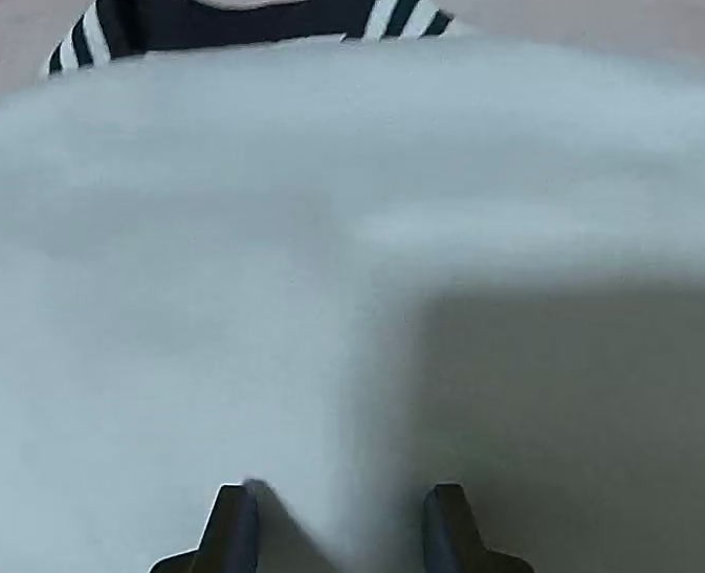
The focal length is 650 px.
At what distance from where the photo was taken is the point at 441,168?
0.15m

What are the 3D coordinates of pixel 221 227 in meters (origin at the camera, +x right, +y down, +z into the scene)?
(-0.032, -0.015, 0.155)

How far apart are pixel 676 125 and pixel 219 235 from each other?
0.401 feet

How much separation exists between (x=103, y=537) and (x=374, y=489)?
0.06 m

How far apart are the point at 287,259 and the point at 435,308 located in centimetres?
3.6

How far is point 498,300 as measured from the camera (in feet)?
0.44

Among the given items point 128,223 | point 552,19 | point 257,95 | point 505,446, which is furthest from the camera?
point 552,19

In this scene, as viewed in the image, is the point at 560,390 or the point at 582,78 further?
the point at 582,78

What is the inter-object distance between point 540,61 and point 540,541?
130mm

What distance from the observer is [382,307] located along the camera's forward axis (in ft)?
0.45

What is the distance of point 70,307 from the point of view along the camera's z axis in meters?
0.15

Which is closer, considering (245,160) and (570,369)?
(570,369)

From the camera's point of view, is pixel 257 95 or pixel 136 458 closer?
pixel 136 458

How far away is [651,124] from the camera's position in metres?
0.15

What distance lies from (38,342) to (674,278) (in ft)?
0.50

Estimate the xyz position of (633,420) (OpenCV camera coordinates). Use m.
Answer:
(0.057, 0.026, 0.119)

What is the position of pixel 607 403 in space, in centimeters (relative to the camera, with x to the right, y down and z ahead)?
(5.2, 2.3, 12.2)

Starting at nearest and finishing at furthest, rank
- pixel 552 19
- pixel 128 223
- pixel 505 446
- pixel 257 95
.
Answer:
pixel 505 446 → pixel 128 223 → pixel 257 95 → pixel 552 19

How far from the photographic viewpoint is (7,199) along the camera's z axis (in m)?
0.18

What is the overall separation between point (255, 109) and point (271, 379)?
3.37 inches

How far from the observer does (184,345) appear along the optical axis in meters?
0.14

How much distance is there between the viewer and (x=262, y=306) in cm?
14.1

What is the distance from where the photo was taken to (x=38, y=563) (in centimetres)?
12.8
